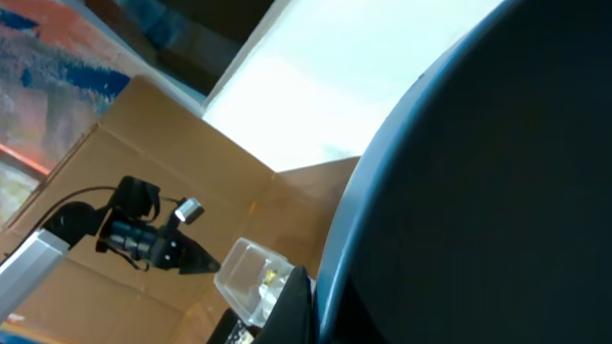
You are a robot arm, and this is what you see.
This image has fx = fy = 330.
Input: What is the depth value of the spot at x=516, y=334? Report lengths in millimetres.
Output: 131 mm
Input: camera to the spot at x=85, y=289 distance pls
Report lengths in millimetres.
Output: 1018 mm
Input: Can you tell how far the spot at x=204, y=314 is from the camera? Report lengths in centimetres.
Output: 102.8 cm
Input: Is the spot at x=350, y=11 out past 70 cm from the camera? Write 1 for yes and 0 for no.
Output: 0
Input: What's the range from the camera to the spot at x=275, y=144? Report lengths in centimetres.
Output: 106.3 cm
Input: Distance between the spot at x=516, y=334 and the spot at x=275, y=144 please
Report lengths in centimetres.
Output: 96.2 cm
